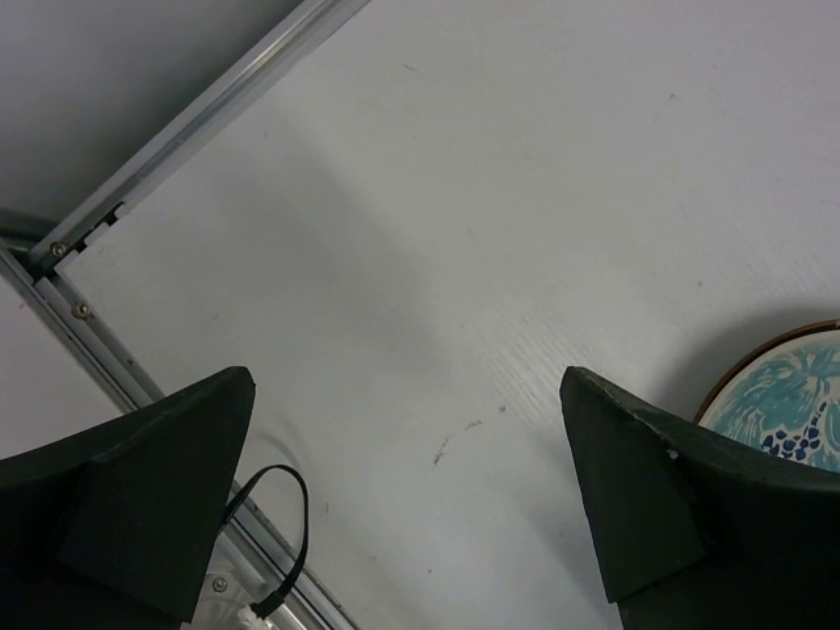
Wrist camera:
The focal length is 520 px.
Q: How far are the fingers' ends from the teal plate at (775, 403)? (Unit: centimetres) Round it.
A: 27
